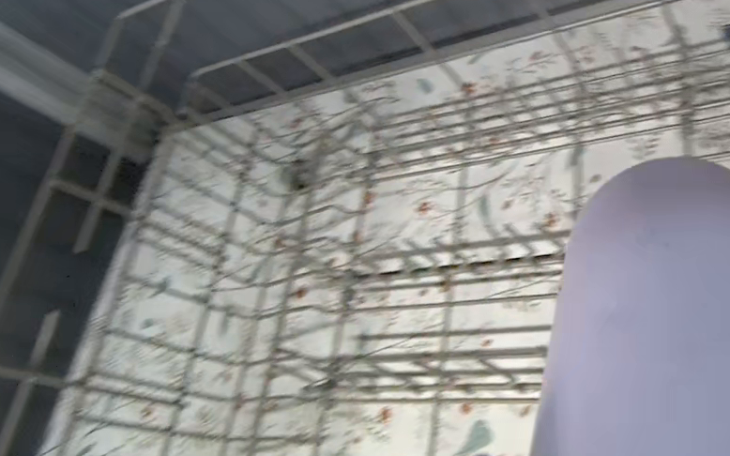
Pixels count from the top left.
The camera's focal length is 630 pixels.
Distance between the surface at (118, 267) and the surface at (401, 96) please
Tell me briefly. -> Approximately 431 millimeters.
Tell me the depth offset from the surface at (504, 439) to the surface at (347, 235). Tell me briefly. -> 185 millimeters, approximately.
Depth reading at the surface at (601, 18)? Answer in a sentence. -> It's 561 millimeters away.
what depth is the surface at (307, 414) at
Tell me briefly. -> 614 millimeters.
Give me the range from the camera to the surface at (118, 267). Answer in a sentence. -> It's about 908 millimeters away.
Am I right that the surface at (632, 86) is closer to the camera than the surface at (401, 96), or not? True or false? -> true
